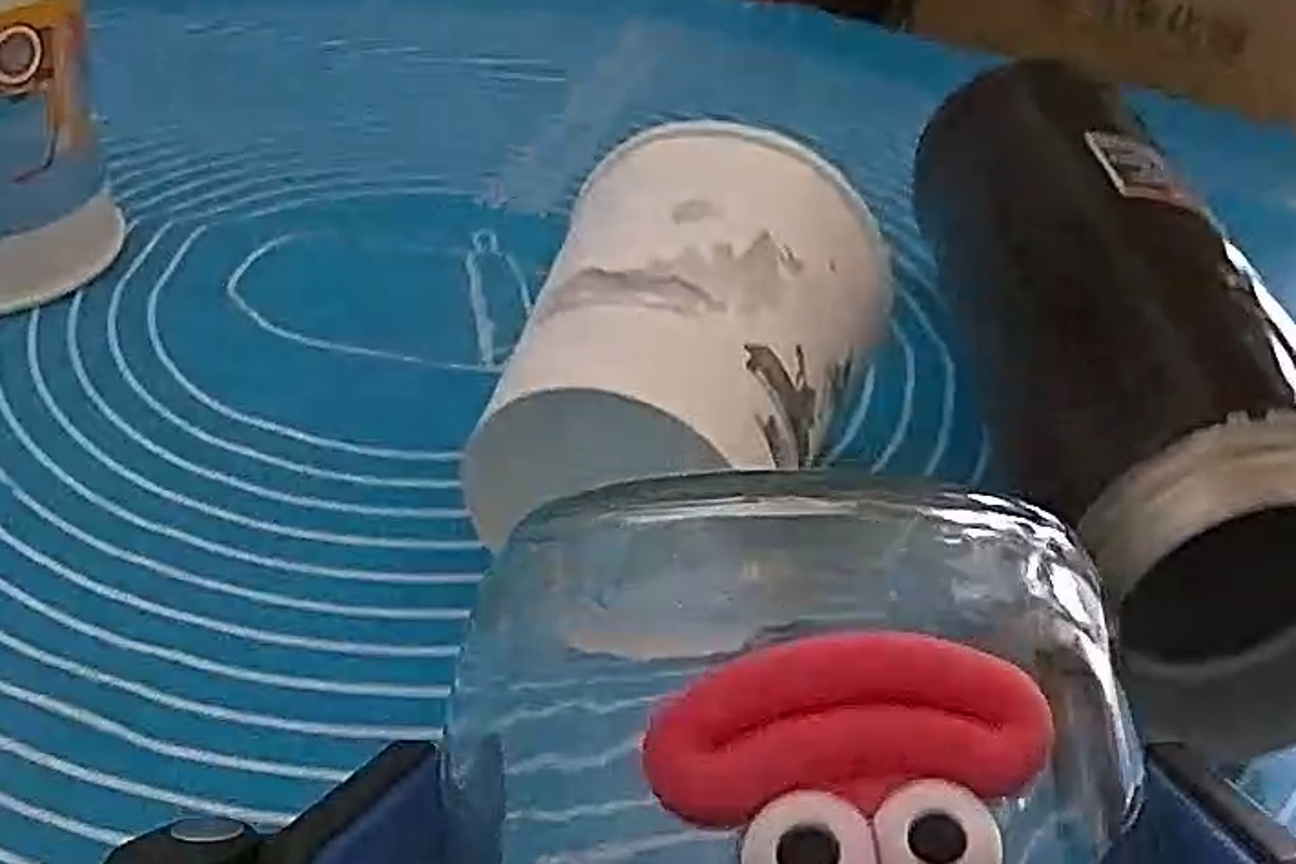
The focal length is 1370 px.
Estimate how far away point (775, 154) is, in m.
0.248
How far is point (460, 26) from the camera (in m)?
0.497
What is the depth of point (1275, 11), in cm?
60.5
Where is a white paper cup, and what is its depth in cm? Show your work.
Position in the image: (702, 325)
Edge pixels: (538, 297), (829, 428)
Size in the image = sqrt((829 - 538)**2 + (428 - 297)**2) = 319 px
Physical size ~ 5.3 cm
Depth = focal length * physical size / size in the image = 1370 * 5.3 / 319 = 22.8 cm
